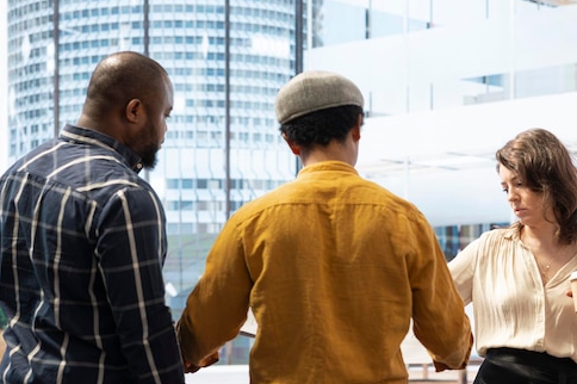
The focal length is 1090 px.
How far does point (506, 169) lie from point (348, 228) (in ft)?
2.71

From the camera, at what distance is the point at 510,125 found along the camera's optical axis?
11111mm

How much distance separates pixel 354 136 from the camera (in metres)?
1.87

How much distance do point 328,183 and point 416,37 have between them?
10424 millimetres

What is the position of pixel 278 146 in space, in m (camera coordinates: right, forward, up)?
(-0.13, 13.76, 0.58)

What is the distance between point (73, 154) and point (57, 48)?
12.0m

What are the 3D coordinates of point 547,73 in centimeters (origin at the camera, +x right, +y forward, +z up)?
(261, 1088, 119)

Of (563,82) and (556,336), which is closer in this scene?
(556,336)

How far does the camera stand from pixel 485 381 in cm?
245

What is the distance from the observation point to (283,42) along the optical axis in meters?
13.9

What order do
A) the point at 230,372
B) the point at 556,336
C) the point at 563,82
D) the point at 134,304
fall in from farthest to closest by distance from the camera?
the point at 230,372
the point at 563,82
the point at 556,336
the point at 134,304

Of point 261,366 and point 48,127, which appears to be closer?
point 261,366

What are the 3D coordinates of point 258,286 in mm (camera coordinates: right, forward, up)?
(-49, 1772, -154)

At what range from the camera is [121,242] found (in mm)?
1770

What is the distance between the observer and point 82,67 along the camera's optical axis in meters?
13.4

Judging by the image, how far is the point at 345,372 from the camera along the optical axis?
174cm

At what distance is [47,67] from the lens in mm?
13505

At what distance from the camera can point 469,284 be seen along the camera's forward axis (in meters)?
2.53

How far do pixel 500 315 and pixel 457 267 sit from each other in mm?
152

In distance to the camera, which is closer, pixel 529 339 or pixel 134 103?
pixel 134 103

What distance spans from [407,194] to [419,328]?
34.1 ft

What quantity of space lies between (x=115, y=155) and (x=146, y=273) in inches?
9.3

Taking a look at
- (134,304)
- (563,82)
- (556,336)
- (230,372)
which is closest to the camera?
(134,304)
